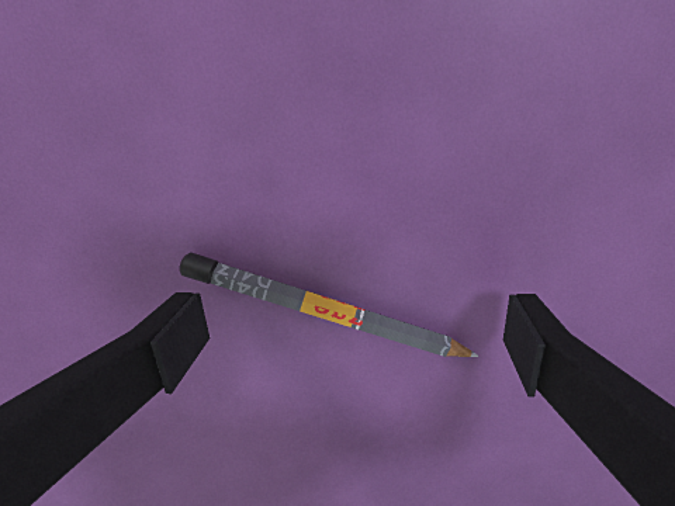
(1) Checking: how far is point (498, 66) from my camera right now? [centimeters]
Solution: 9.9
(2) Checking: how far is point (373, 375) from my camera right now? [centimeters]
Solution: 14.6
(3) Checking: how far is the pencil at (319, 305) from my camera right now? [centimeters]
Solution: 12.7
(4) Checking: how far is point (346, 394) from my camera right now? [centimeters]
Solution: 15.1
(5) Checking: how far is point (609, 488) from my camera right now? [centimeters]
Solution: 15.8
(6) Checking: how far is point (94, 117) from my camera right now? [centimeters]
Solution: 11.8
